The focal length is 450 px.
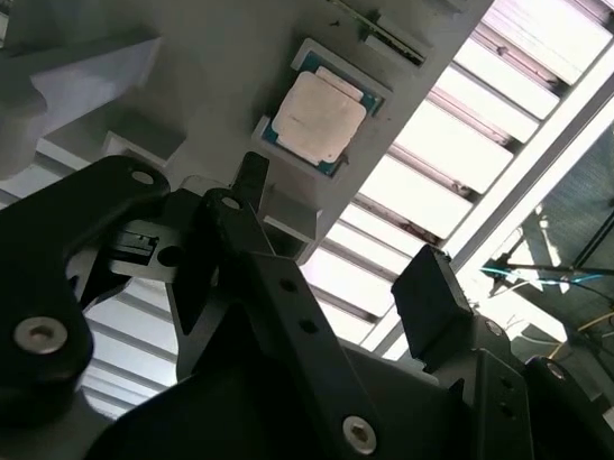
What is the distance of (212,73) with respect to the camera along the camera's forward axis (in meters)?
0.254

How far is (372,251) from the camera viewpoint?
31.4 centimetres

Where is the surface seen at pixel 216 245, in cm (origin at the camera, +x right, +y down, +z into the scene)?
(-2.1, 0.4, 10.3)

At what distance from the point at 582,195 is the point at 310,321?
4.319ft

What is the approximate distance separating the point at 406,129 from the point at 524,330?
1.301m

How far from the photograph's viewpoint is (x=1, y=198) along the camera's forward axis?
30.2 centimetres

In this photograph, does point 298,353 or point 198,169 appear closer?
point 298,353

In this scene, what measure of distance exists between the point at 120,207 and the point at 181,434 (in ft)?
0.167

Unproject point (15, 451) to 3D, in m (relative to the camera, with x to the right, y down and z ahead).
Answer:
(-0.036, 0.027, 0.054)

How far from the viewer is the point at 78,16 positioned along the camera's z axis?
24.3cm

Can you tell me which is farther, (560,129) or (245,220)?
(560,129)

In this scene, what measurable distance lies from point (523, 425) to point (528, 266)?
4.160 ft

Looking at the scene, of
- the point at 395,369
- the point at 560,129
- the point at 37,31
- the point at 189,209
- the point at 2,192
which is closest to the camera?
the point at 395,369

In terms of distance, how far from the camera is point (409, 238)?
0.308m

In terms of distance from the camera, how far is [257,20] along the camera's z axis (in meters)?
0.241

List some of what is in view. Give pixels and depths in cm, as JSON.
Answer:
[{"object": "cpu", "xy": [320, 120], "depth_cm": 24.9}]

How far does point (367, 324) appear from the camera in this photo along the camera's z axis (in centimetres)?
34.4

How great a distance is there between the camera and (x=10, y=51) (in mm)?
248
